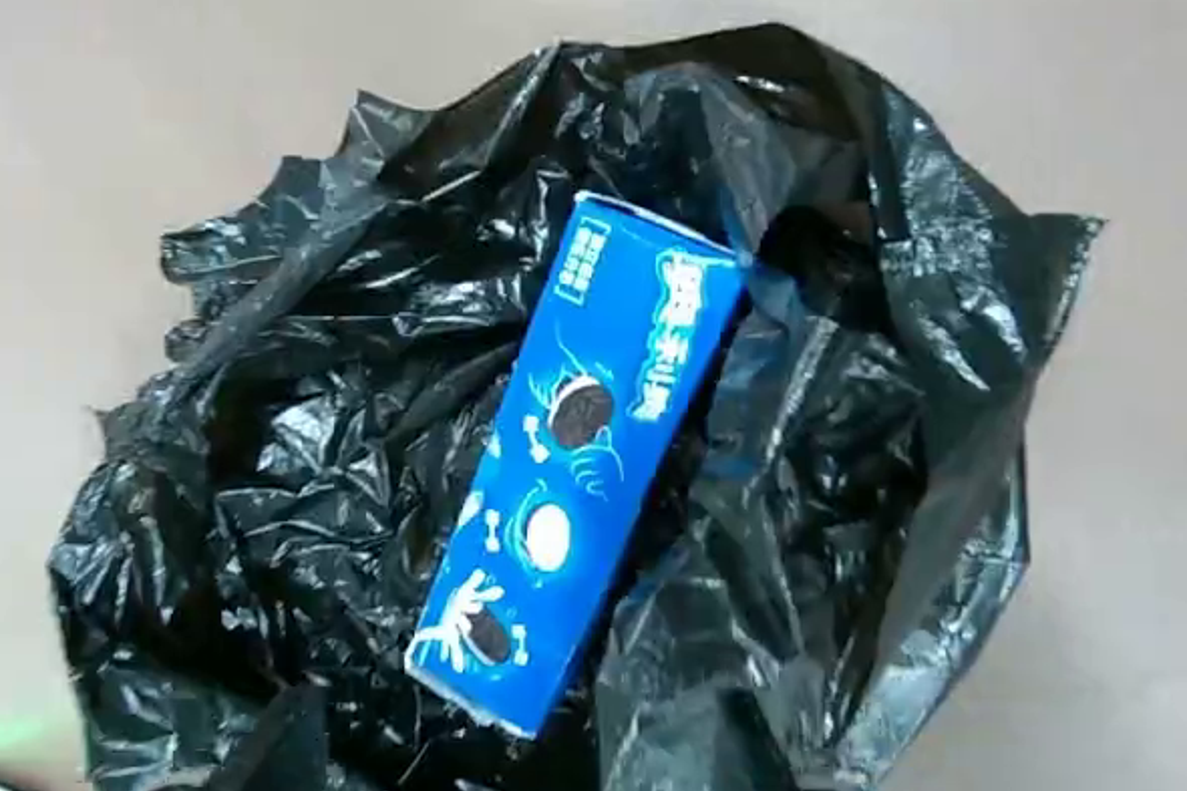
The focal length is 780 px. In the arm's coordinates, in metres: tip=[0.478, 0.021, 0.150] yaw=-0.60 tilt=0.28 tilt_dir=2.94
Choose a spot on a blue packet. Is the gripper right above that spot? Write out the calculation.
Blue packet: pixel (642, 292)
Going straight down, the gripper lands at: (616, 553)
Offset right in the image ≈ 0.008 m
Offset up in the image ≈ 0.079 m
Image right, in the arm's axes = (cos(yaw), sin(yaw)) = (cos(-0.60), sin(-0.60)) = (0.825, -0.565)
Image up, in the arm's axes = (-sin(yaw), cos(yaw)) = (0.565, 0.825)
Move = offset right × image right + offset up × image up = 0.008 × (0.825, -0.565) + 0.079 × (0.565, 0.825) = (0.051, 0.061) m
Target = tip + move = (0.478, 0.021) + (0.051, 0.061) = (0.529, 0.082) m
Distance to move = √(0.051² + 0.061²) = 0.080 m
Lined up (within 0.02 m)? 0.080 ≥ 0.02, so no
